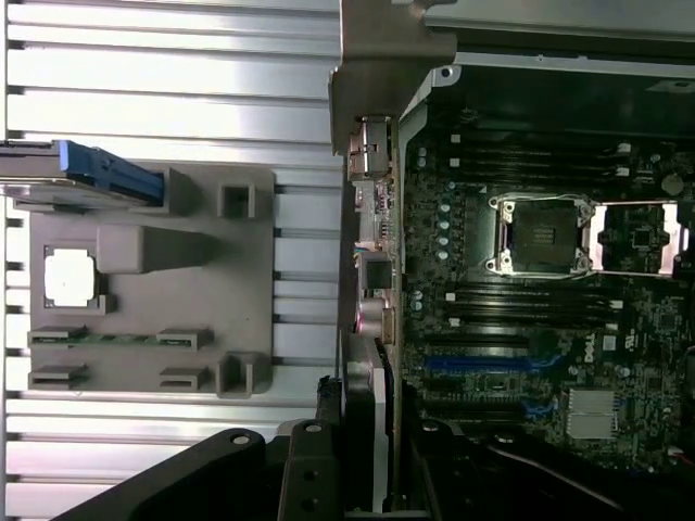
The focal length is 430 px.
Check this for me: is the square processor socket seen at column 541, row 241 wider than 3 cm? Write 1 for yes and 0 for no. 1
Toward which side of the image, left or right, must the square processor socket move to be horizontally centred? Left
